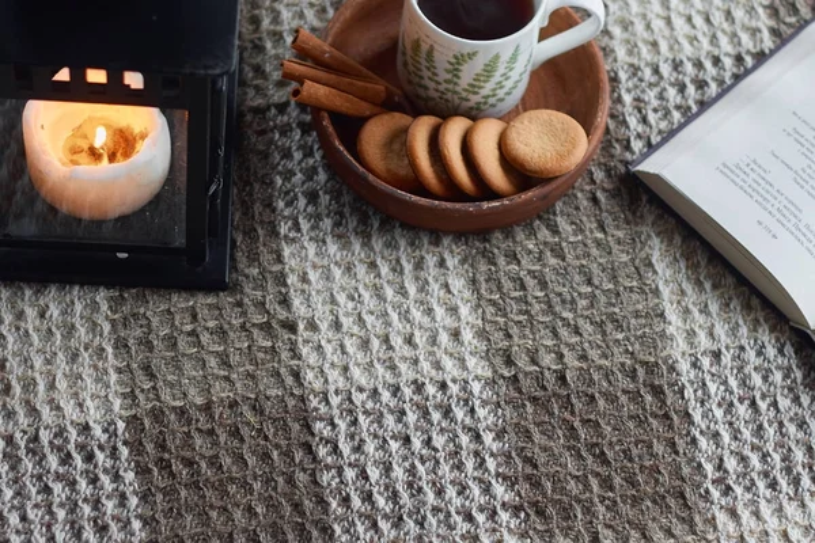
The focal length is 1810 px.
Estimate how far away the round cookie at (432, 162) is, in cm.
104.7
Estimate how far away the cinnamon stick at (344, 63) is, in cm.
106.2
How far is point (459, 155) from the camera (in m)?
1.045
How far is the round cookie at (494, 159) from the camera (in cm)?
104.9
